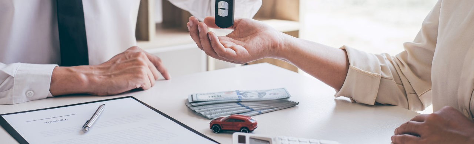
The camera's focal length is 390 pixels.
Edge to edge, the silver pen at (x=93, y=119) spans 0.9 cm.
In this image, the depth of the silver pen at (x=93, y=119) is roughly 67.6 cm.
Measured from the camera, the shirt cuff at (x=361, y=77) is 82.9 cm away.
